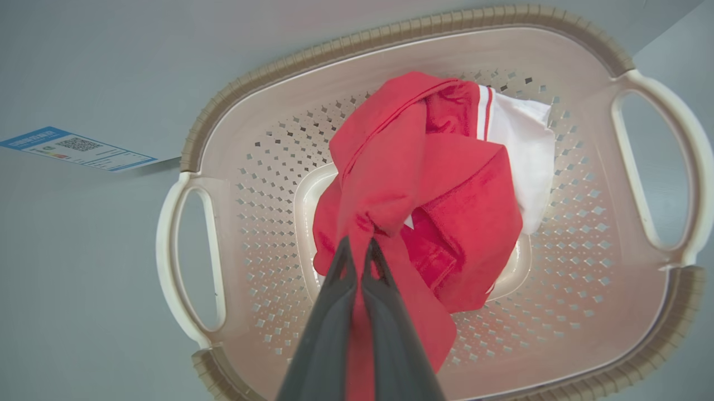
Could you check which is nearer to the camera, pixel <661, 218> or pixel <90, 223>? Pixel <90, 223>
Range to pixel <160, 343> in cm? 28.9 cm
Tell me how far it is between pixel <124, 315> and pixel <160, 343>. (in cm) 5.0 cm
i need the depth for pixel <131, 348>
(in cm) 28.6 cm
Quick sanity check: pixel <121, 278> more than 50 cm out from the camera? (yes/no) No
Quick one: depth of pixel <105, 292> in cm? 28.5 cm
Can you estimate how far pixel <90, 223> is from pixel <661, 218> in cm? 69.9 cm
What's the camera's distance to pixel <124, 315> in cm? 28.6 cm
